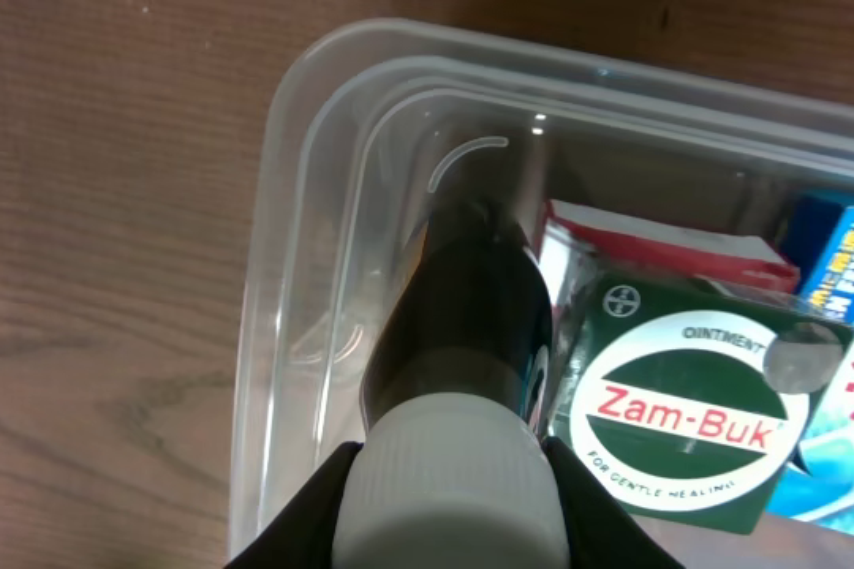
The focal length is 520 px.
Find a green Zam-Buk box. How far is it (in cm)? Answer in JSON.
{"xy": [706, 357], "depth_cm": 11.8}
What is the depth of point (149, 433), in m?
0.220
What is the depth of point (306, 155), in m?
0.177
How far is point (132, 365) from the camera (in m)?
0.211
